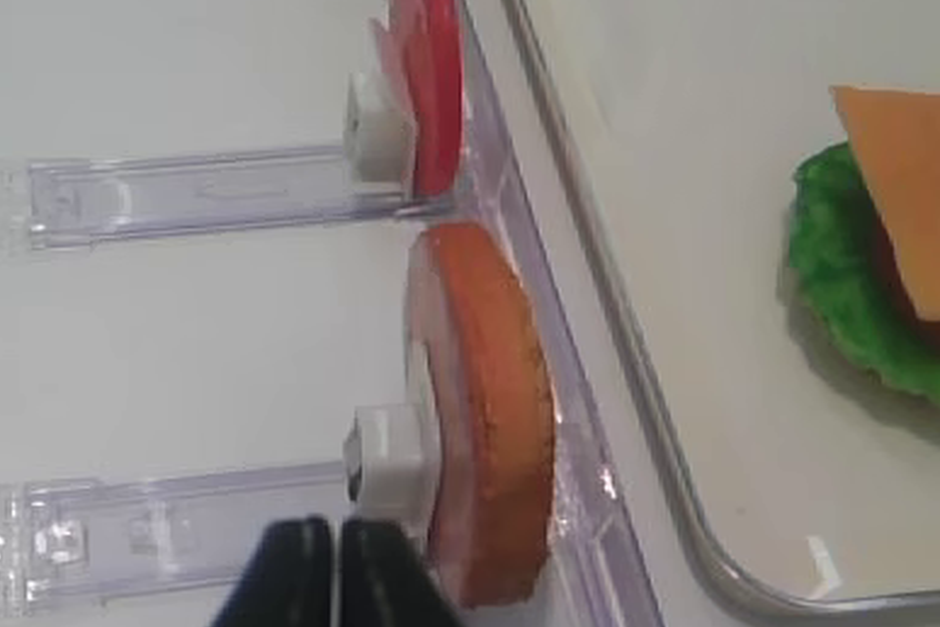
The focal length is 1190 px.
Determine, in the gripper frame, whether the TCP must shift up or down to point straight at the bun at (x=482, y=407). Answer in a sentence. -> It's down in the gripper's frame.
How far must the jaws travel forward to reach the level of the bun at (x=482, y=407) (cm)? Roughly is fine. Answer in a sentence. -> I'd say 13 cm.
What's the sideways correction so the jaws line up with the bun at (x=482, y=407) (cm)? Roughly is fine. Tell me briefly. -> About 3 cm right.
